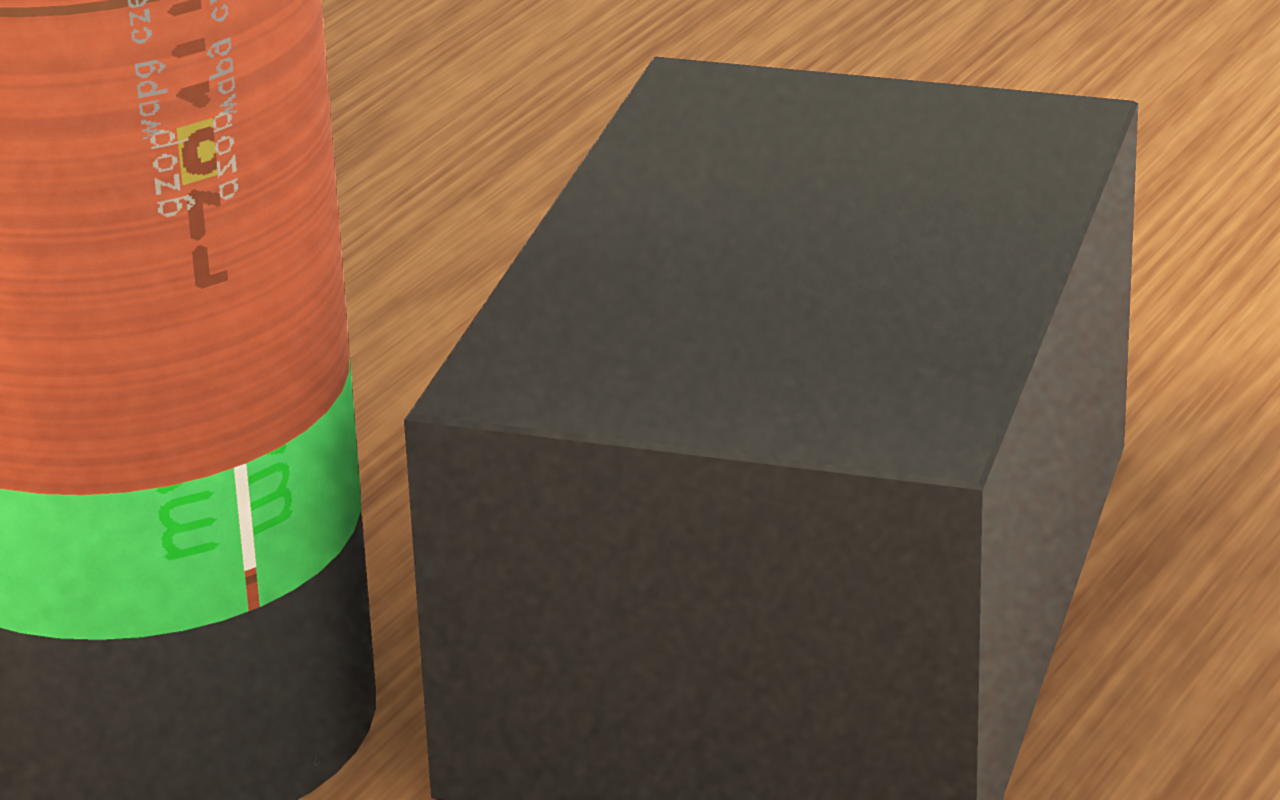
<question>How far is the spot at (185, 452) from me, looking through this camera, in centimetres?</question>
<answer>approximately 56.2 cm</answer>
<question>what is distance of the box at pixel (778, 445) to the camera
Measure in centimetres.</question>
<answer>approximately 55.5 cm</answer>
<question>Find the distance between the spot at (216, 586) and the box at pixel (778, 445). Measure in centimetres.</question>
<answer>approximately 9.3 cm</answer>
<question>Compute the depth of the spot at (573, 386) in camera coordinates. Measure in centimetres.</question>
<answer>approximately 57.2 cm</answer>
